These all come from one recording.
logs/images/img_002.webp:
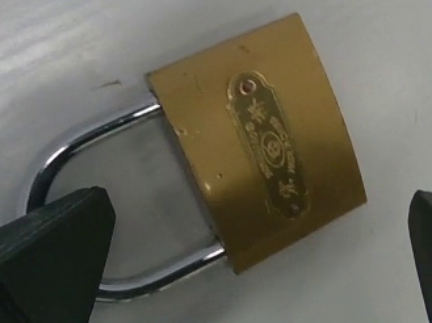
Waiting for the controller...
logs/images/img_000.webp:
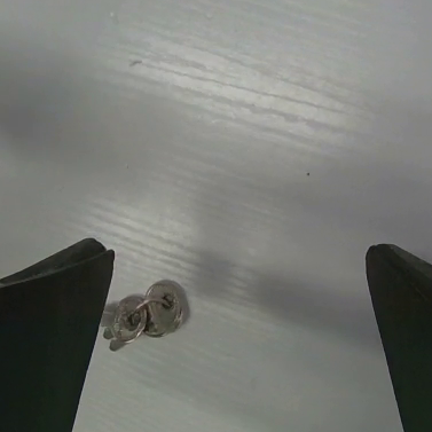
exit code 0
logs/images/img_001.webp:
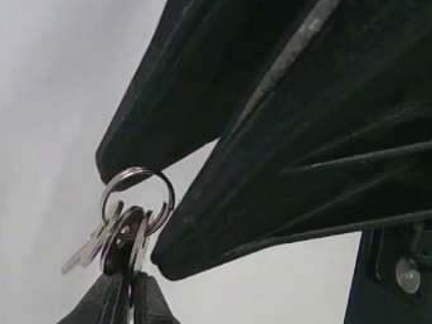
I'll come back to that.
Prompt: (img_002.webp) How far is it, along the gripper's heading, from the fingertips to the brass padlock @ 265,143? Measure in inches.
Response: ~0.6 in

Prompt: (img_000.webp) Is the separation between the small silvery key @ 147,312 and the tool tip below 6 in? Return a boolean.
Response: true

